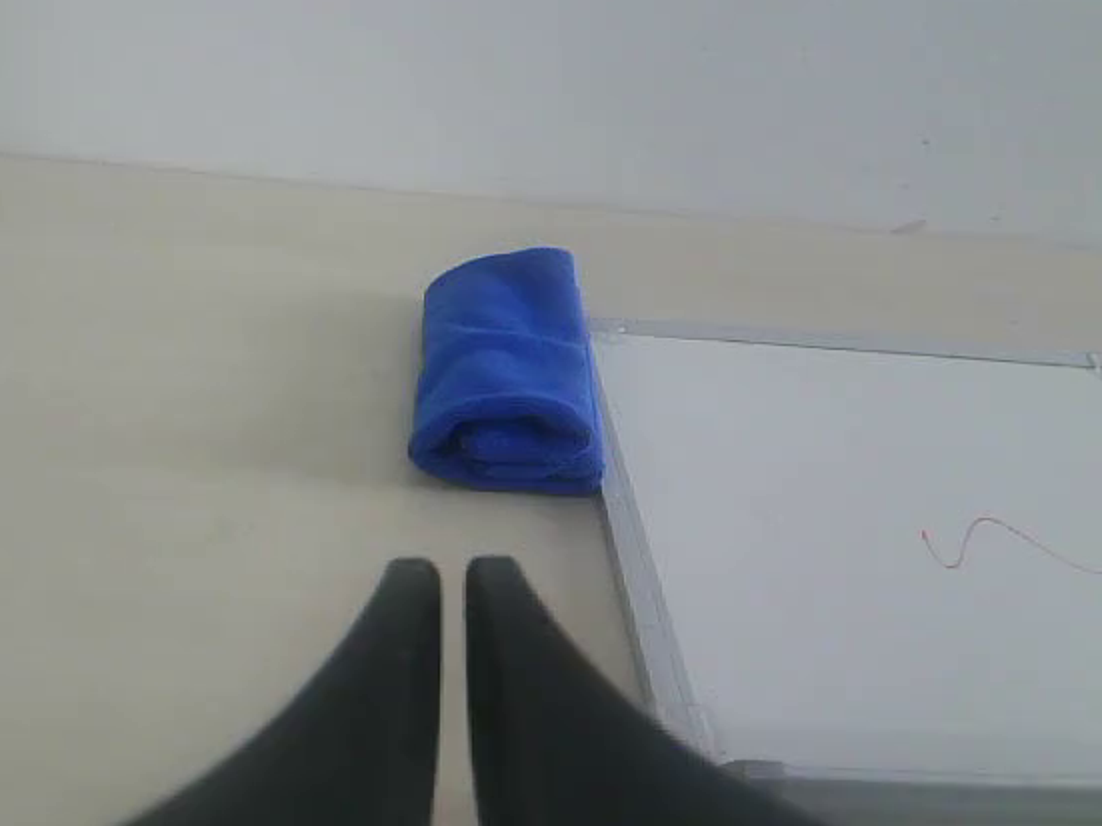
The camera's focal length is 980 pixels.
How wide does the hand have to open to take the cloth at pixel <505, 375>? In inches, please. Reply in plain English.
3.0 inches wide.
What's the distance to the board at pixel <843, 527> from the camera position? In inches, please. Reply in plain English.
I'd say 17.0 inches.
From the board at pixel <843, 527>, how far is the cloth at pixel <505, 375>? In inches, please. Reply in plain English.
Close to 6.4 inches.
